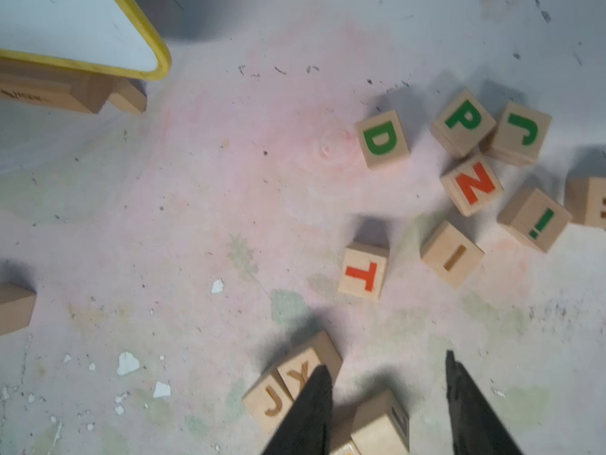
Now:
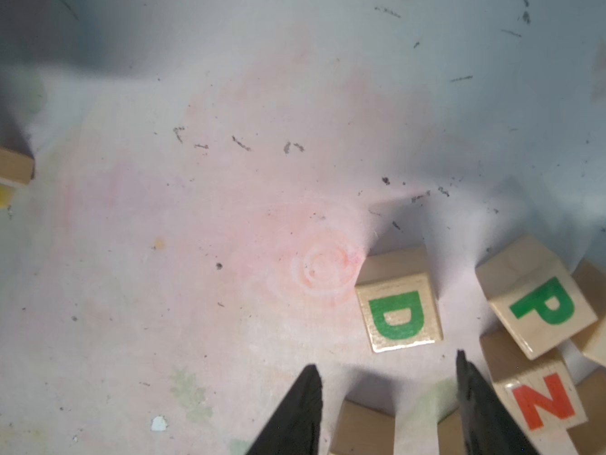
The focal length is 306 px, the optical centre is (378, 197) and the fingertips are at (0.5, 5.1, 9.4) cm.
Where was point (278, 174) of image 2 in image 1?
[303, 87]
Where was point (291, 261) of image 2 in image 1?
[312, 142]
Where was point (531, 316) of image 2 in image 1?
[458, 126]
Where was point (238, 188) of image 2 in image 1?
[278, 98]
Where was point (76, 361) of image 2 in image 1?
[159, 243]
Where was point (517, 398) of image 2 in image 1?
[459, 184]
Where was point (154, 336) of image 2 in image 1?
[218, 213]
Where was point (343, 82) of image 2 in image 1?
[340, 27]
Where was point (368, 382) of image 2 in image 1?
[368, 223]
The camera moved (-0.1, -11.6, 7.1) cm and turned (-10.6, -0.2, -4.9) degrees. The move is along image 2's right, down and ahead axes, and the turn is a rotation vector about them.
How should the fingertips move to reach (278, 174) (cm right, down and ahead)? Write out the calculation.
Same point in image 1: (303, 87)
Lens distortion: small
With the camera's turn undone = (303, 87) rotated by (10.6, 0.2, 4.9) degrees = (310, 11)
Disparity in y = 11 − 174 = -163 px
Pixels from centre = 11 − 197 = -186 px
Depth = (focal length × move down − pixels from centre × move ahead) ÷ disparity = (306 × (-11.6) − (-186) × 7.1) ÷ (-163) = (-3549.6 − (-1320.6)) ÷ (-163) = -2229 ÷ (-163) = 13.7 cm
Right of the camera = (x − centre x) × depth ÷ focal length = (278 − 378) × 13.7 ÷ 306 = -4.5 cm
Down from the camera = (y − centre y) × depth ÷ focal length = (174 − 197) × 13.7 ÷ 306 = -1.0 cm
Offset = (right, down, depth) − fingertips = (-4.5, -1.0, 13.7) − (0.5, 5.1, 9.4) = (-5.0, -6.1, 4.3) cm
Is that point where the fingertips would close? no
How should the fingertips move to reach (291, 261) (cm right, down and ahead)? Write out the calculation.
Same point in image 1: (312, 142)
Lens distortion: small
With the camera's turn undone = (312, 142) rotated by (10.6, 0.2, 4.9) degrees = (317, 75)
Disparity in y = 75 − 261 = -186 px
Pixels from centre = 75 − 197 = -122 px
Depth = (focal length × move down − pixels from centre × move ahead) ÷ disparity = (306 × (-11.6) − (-122) × 7.1) ÷ (-186) = (-3549.6 − (-866.2)) ÷ (-186) = -2683.4 ÷ (-186) = 14.4 cm
Right of the camera ≈ -4.1 cm
Down from the camera ≈ 2.8 cm
Offset = (right, down, depth) − fingertips = (-4.1, 2.8, 14.4) − (0.5, 5.1, 9.4) = (-4.6, -2.3, 5.0) cm
Is that point where the fingertips would close? no
